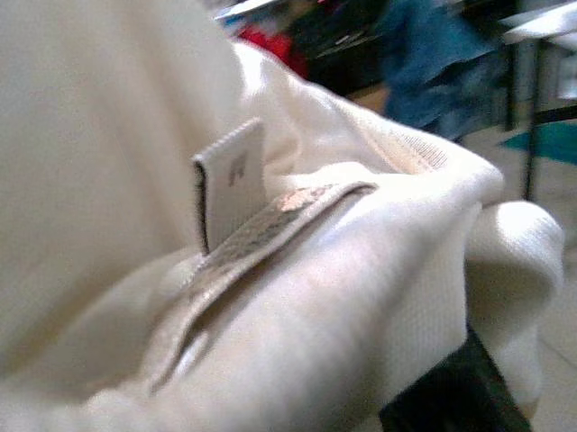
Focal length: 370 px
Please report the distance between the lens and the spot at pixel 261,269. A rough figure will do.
roughly 63 mm

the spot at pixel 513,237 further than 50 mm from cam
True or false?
true

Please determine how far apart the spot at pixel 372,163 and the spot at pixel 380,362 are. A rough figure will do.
roughly 63 mm

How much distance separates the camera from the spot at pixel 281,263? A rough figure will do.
roughly 62 mm

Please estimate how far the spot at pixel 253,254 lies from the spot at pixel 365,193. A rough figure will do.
roughly 23 mm

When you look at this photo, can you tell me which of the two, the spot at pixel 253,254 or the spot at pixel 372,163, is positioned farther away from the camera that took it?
the spot at pixel 372,163

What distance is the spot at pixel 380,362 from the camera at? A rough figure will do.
roughly 58 mm

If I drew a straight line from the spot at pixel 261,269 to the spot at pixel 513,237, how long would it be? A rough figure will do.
roughly 47 mm

